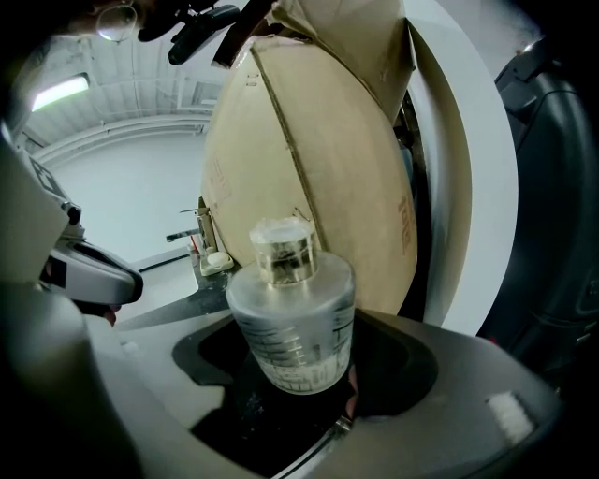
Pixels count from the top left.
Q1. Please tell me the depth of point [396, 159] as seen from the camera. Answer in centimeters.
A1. 19.0 cm.

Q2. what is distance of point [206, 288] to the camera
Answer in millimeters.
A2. 252 mm.

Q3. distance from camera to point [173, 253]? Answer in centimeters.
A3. 59.9 cm.

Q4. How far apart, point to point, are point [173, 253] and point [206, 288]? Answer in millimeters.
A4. 586 mm.

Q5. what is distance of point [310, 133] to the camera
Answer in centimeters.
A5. 8.3 cm.

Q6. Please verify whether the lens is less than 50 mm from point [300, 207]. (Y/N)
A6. N.

